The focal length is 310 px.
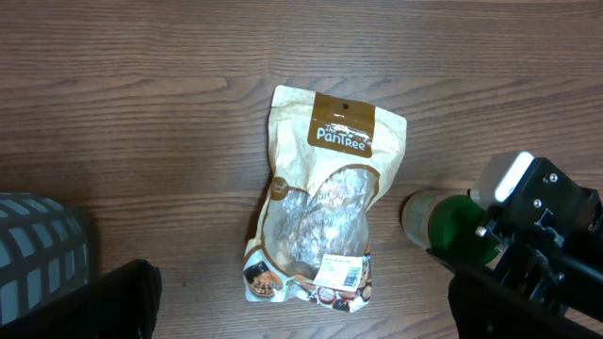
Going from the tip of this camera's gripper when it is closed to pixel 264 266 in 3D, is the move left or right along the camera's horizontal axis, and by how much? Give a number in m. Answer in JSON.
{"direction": "left", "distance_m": 0.038}

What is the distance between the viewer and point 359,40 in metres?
0.348

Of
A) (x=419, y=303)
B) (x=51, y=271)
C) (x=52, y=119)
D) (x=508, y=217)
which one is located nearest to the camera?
(x=508, y=217)

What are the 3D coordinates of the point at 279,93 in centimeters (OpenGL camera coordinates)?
(-2.6, 8.3, -33.1)

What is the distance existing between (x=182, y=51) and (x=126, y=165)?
0.132 metres

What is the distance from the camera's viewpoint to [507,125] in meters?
0.381

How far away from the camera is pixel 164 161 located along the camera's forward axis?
0.320 meters

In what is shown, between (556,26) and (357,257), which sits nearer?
(357,257)

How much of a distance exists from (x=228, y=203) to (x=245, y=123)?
0.290ft

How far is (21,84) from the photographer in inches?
11.71

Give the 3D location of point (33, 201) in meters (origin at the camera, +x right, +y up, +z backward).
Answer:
(-0.225, -0.026, -0.253)

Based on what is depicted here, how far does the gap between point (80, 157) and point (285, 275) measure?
0.239 m

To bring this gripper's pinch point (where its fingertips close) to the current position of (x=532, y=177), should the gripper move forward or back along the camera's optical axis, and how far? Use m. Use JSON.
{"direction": "forward", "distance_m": 0.097}

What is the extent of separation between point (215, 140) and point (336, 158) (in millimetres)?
131

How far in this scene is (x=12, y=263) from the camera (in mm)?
187

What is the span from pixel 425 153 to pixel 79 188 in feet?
1.244

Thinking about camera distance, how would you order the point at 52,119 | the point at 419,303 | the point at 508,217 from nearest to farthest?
the point at 508,217, the point at 52,119, the point at 419,303

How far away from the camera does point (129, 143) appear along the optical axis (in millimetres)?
314

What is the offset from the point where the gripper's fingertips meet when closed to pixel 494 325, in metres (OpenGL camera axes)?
(0.049, -0.005, 0.020)

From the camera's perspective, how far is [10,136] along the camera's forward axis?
0.297m

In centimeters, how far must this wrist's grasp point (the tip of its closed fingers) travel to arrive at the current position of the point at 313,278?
22.6

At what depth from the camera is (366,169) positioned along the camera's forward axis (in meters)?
0.315

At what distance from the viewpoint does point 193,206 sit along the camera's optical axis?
1.067 ft

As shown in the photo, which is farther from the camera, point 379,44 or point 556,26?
point 556,26

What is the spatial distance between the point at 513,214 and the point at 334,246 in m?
0.163

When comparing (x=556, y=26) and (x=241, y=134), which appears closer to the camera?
(x=241, y=134)

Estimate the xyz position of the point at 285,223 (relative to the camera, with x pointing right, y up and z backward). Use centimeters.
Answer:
(-1.7, -5.3, -30.5)
